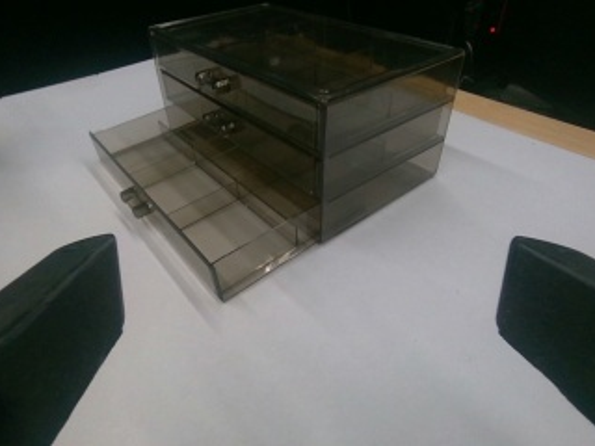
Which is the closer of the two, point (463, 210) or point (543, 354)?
Looks like point (543, 354).
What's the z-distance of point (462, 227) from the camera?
Estimated at 30.3 cm.
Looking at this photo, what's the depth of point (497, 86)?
I'd say 201.7 cm.
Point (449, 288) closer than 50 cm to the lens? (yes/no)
yes
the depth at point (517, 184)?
That's 34.2 cm.
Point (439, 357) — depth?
Close to 22.0 cm.
